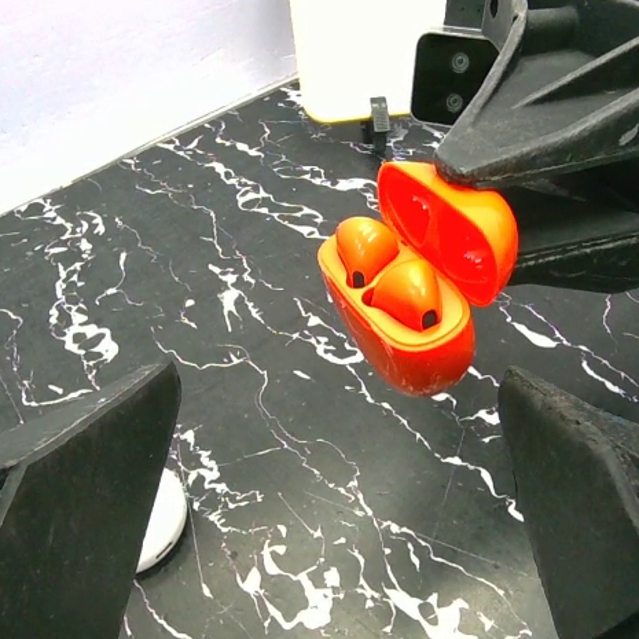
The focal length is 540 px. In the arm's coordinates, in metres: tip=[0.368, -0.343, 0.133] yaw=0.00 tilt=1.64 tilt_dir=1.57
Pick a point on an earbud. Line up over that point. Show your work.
Earbud: at (366, 241)
Going straight down, the gripper lands at: (335, 381)
Error right in the picture ≈ 0.010 m
Error up in the picture ≈ 0.008 m
Picture right, in the arm's axes = (cos(yaw), sin(yaw)) = (cos(0.00), sin(0.00)) = (1.000, 0.000)
Picture up, in the arm's axes = (-sin(yaw), cos(yaw)) = (0.000, 1.000)
Move = error right × picture right + error up × picture up = 0.010 × (1.000, 0.000) + 0.008 × (0.000, 1.000) = (0.010, 0.008) m
New position = tip + move = (0.368, -0.343) + (0.010, 0.008) = (0.378, -0.335) m
Distance to move = √(0.010² + 0.008²) = 0.013 m
Lined up before moving (within 0.02 m)? 0.013 < 0.02, so yes
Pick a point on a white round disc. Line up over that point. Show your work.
White round disc: at (169, 505)
Going straight down, the gripper lands at: (335, 381)
Error right in the picture ≈ -0.080 m
Error up in the picture ≈ 0.012 m (as if seen from straight overhead; perspective puts the point's pixel below the landing spot)
Picture right, in the arm's axes = (cos(yaw), sin(yaw)) = (cos(0.00), sin(0.00)) = (1.000, 0.000)
Picture up, in the arm's axes = (-sin(yaw), cos(yaw)) = (0.000, 1.000)
Move = error right × picture right + error up × picture up = -0.080 × (1.000, 0.000) + 0.012 × (0.000, 1.000) = (-0.080, 0.012) m
New position = tip + move = (0.368, -0.343) + (-0.080, 0.012) = (0.288, -0.331) m
Distance to move = √((-0.080)² + 0.012²) = 0.081 m
Lined up before moving (within 0.02 m)? 0.081 ≥ 0.02, so no
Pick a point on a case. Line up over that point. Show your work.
Case: at (441, 253)
Going straight down, the gripper lands at: (335, 381)
Error right in the picture ≈ 0.027 m
Error up in the picture ≈ 0.004 m
Picture right, in the arm's axes = (cos(yaw), sin(yaw)) = (cos(0.00), sin(0.00)) = (1.000, 0.000)
Picture up, in the arm's axes = (-sin(yaw), cos(yaw)) = (0.000, 1.000)
Move = error right × picture right + error up × picture up = 0.027 × (1.000, 0.000) + 0.004 × (0.000, 1.000) = (0.027, 0.004) m
New position = tip + move = (0.368, -0.343) + (0.027, 0.004) = (0.395, -0.339) m
Distance to move = √(0.027² + 0.004²) = 0.027 m
Lined up before moving (within 0.02 m)? 0.027 ≥ 0.02, so no
